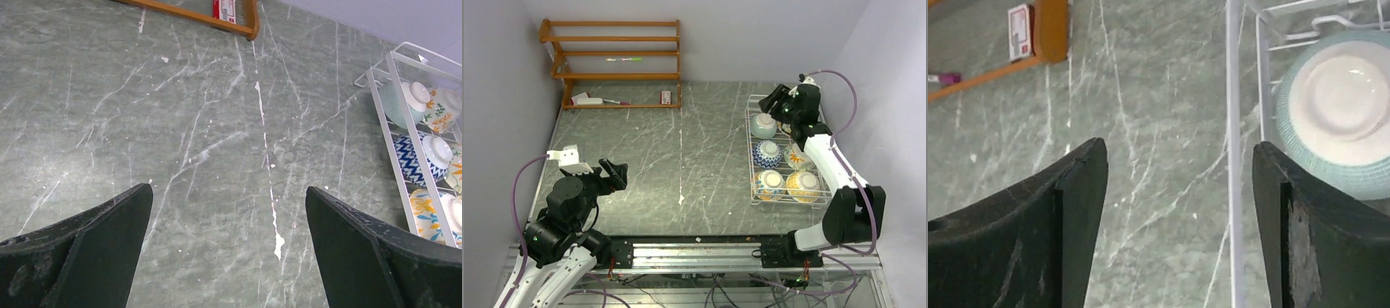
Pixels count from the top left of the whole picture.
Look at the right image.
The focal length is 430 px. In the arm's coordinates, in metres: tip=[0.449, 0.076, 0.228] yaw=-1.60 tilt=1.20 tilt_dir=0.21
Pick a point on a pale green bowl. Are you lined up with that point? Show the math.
Pale green bowl: pixel (1367, 111)
Going straight down, the gripper lands at: (1338, 178)
Gap right in the picture ≈ 0.041 m
Gap up in the picture ≈ 0.029 m
Picture right, in the arm's axes = (cos(yaw), sin(yaw)) = (cos(-1.60), sin(-1.60)) = (-0.029, -1.000)
Picture up, in the arm's axes = (-sin(yaw), cos(yaw)) = (1.000, -0.029)
Move = gap right × picture right + gap up × picture up = 0.041 × (-0.029, -1.000) + 0.029 × (1.000, -0.029) = (0.028, -0.042) m
New position = tip + move = (0.449, 0.076) + (0.028, -0.042) = (0.477, 0.034) m
Distance to move = √(0.028² + (-0.042)²) = 0.050 m
Lined up (within 0.02 m)? 0.050 ≥ 0.02, so no
